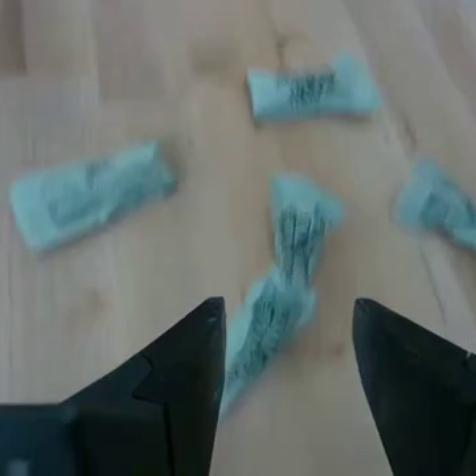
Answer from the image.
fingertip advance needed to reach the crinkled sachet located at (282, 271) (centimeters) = 4.8
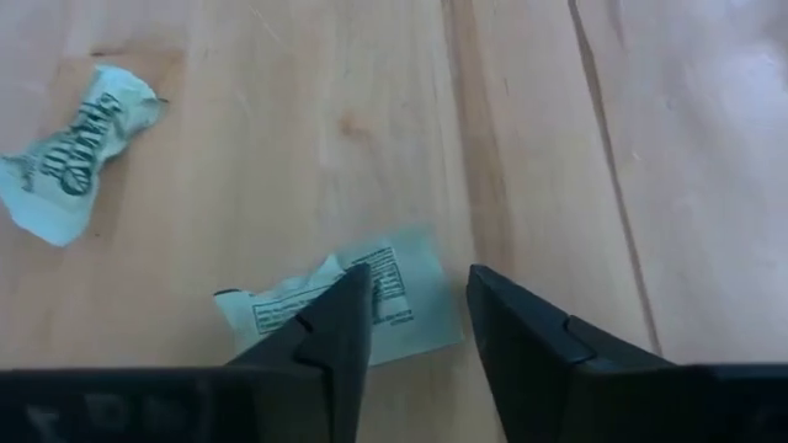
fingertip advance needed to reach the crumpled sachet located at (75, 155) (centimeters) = 1.4
